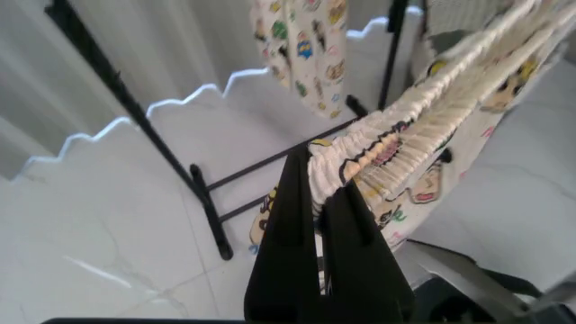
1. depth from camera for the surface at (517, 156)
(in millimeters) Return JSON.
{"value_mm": 1042}
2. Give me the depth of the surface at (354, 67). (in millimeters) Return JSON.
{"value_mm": 1388}
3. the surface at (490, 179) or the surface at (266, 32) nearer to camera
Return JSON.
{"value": "surface at (266, 32)"}
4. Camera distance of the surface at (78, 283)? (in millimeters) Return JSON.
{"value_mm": 918}
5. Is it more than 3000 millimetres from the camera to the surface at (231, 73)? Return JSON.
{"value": false}
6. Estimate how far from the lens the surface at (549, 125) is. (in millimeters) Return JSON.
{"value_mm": 1101}
